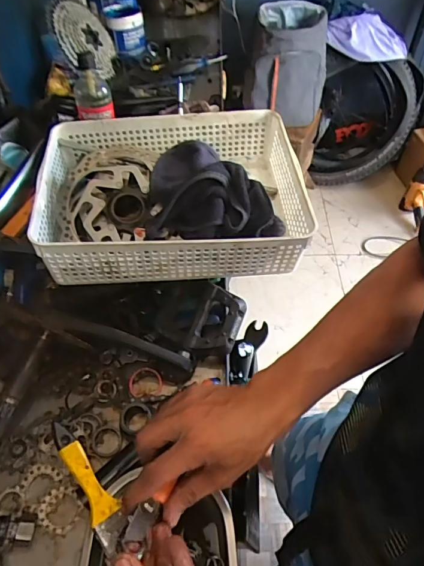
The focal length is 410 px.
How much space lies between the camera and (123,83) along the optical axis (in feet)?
3.406

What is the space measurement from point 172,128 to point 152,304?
25.8cm

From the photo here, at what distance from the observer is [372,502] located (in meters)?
0.300

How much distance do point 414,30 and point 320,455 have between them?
1.953m

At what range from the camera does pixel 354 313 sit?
398 millimetres

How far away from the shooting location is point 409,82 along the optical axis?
169.5cm

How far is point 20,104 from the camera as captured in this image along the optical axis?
77.1cm

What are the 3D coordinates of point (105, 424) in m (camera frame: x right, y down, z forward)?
(-0.134, 0.176, 0.505)

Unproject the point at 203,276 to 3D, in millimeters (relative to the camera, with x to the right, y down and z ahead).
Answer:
(-10, -8, 511)

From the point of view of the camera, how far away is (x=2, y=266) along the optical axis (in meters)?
0.622

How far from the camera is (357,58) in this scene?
5.351 feet

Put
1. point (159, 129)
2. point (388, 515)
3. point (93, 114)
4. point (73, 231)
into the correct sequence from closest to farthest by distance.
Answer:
point (388, 515)
point (73, 231)
point (159, 129)
point (93, 114)

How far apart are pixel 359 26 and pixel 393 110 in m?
0.423

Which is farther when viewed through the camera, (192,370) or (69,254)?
(192,370)

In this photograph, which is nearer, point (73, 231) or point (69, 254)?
point (69, 254)

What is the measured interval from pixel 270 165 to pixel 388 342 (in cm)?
34.0

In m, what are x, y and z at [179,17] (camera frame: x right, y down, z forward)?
(-0.097, -0.790, 1.206)

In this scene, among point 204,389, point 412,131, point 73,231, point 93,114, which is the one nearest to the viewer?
point 204,389

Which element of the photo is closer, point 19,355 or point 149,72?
point 19,355

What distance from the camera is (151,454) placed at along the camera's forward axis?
1.215 ft

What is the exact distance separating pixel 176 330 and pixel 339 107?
5.662 ft

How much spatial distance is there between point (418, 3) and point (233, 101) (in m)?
0.853

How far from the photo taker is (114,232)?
0.510 m
